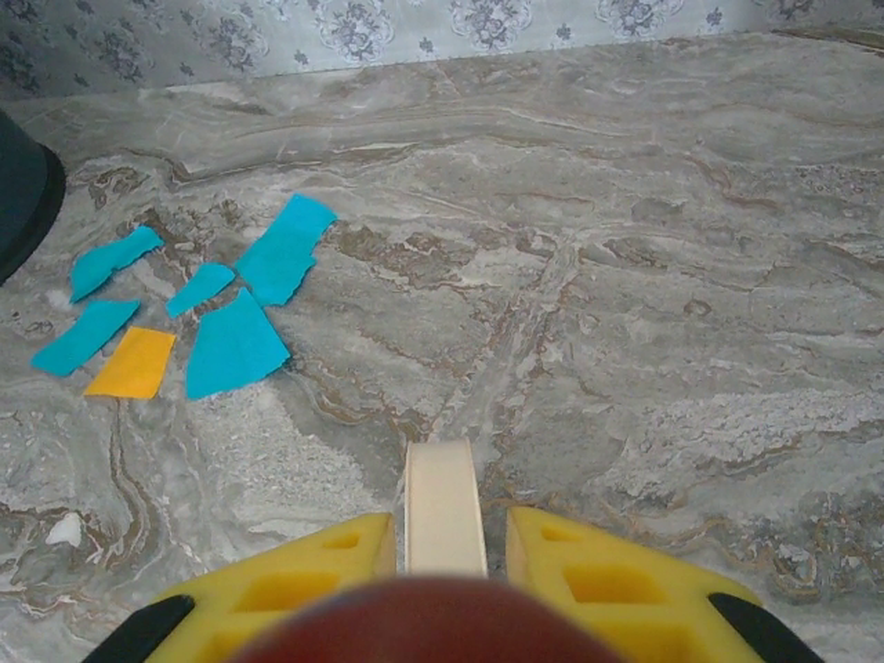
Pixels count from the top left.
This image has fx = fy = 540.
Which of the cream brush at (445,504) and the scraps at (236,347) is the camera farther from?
the scraps
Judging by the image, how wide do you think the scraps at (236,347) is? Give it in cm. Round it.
approx. 6 cm
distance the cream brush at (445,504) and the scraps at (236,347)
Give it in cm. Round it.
approx. 23 cm
